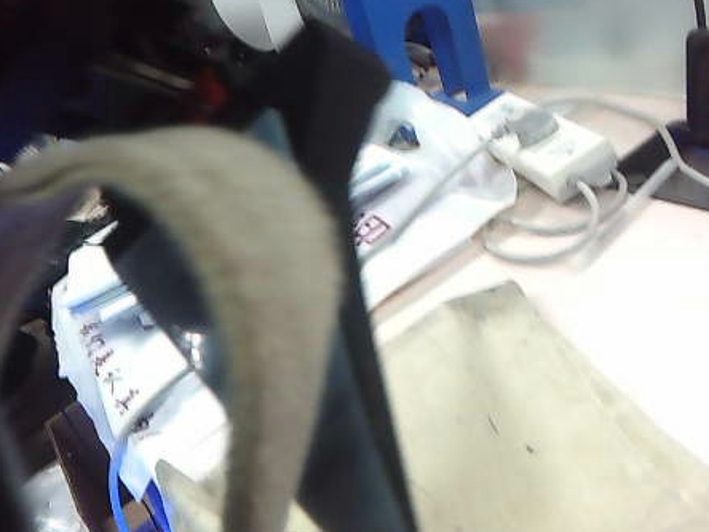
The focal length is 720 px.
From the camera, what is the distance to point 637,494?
0.381 m

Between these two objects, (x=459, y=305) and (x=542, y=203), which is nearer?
(x=459, y=305)

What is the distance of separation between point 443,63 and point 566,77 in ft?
0.476

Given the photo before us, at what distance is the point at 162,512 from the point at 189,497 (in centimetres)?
4.5

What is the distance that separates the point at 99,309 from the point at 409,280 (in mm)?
311

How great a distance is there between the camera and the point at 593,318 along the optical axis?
52.4 centimetres

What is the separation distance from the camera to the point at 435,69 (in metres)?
0.937

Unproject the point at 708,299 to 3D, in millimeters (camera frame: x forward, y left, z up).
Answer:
(501, -234, -23)

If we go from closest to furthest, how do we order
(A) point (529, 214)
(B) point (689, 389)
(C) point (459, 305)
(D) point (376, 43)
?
(B) point (689, 389)
(C) point (459, 305)
(A) point (529, 214)
(D) point (376, 43)

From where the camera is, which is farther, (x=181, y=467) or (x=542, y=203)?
(x=542, y=203)

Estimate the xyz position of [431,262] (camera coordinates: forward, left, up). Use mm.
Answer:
(627, -66, 3)

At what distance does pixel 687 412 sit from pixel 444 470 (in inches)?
5.64

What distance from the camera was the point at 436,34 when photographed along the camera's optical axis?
87.7 cm

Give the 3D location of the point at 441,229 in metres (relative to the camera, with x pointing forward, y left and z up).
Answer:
(0.647, -0.076, 0.032)

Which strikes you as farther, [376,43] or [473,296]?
[376,43]

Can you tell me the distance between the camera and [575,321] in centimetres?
52.7

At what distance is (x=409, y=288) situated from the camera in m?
0.625

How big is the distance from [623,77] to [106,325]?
59.3cm

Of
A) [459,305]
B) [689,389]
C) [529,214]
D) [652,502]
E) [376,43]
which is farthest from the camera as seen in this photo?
[376,43]

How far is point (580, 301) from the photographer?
544mm

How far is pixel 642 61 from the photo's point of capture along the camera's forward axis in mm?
753

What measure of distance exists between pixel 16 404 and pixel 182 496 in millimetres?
1397

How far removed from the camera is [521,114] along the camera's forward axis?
27.92 inches
